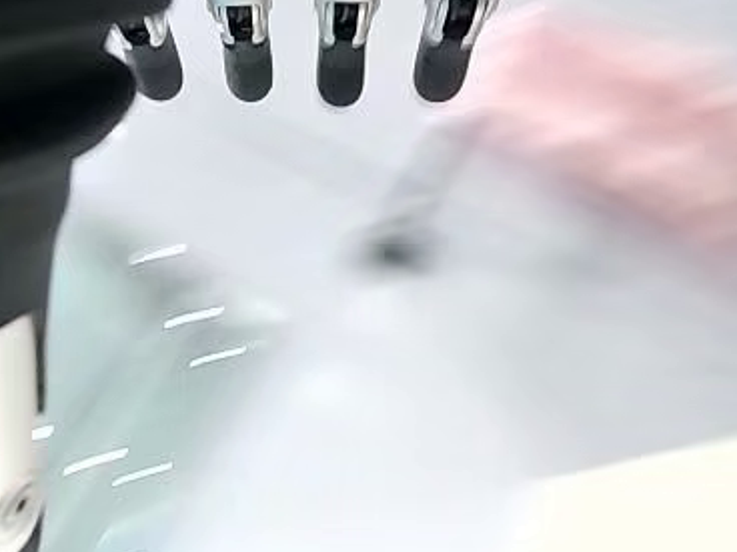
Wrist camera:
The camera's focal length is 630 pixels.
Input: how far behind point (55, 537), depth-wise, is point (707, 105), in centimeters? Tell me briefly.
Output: Approximately 10 centimetres.
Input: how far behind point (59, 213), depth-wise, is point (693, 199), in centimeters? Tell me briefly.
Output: Approximately 65 centimetres.
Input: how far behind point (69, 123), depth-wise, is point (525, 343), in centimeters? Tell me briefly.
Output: Approximately 59 centimetres.
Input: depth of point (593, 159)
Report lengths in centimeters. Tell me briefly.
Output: 74 centimetres from the camera.
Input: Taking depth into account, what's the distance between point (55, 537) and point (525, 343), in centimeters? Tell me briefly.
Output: Around 48 centimetres.
